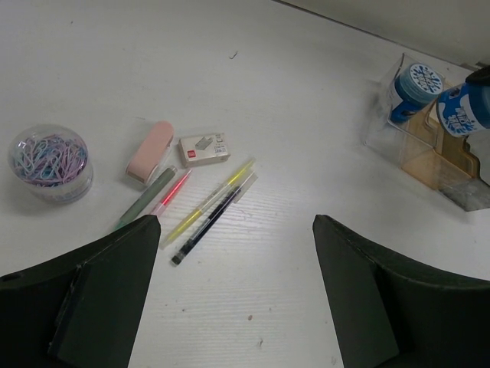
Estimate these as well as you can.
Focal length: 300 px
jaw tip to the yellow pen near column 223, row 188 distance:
200 millimetres
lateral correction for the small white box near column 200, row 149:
left
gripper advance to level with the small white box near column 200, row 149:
169 millimetres
